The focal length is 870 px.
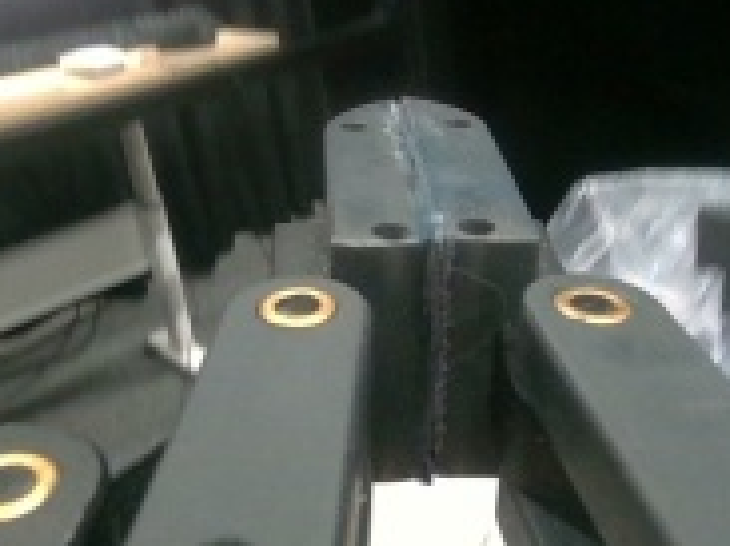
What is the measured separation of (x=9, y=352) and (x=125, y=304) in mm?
282

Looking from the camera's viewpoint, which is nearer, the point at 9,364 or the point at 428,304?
the point at 428,304

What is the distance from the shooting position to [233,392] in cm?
6.7

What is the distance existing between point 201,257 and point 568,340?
2.028 m

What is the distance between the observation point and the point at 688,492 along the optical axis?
0.058 meters

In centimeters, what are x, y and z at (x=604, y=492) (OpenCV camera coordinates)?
(1.8, 1.6, 6.5)

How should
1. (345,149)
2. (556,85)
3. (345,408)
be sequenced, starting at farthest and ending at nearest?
1. (556,85)
2. (345,149)
3. (345,408)

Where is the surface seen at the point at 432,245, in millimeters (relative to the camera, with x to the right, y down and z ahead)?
(7, -3, 88)

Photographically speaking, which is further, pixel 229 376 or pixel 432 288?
pixel 432 288

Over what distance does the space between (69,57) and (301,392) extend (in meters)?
1.423

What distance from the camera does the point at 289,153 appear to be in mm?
2097

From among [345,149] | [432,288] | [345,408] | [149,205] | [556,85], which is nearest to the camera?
[345,408]

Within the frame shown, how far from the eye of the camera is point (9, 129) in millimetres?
1085

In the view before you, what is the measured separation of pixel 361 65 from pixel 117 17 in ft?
1.652

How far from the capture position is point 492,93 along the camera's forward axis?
4.908 feet

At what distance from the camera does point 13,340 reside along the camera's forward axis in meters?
1.967

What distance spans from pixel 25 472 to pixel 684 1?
4.289ft

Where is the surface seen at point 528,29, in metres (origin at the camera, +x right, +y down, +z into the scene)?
(0.266, -0.397, 1.398)

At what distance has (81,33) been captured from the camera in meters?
1.515

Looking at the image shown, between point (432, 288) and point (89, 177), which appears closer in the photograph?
point (432, 288)

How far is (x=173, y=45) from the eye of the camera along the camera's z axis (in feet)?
4.692

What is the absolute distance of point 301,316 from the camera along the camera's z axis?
0.080 m

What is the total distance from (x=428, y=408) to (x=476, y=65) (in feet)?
4.811
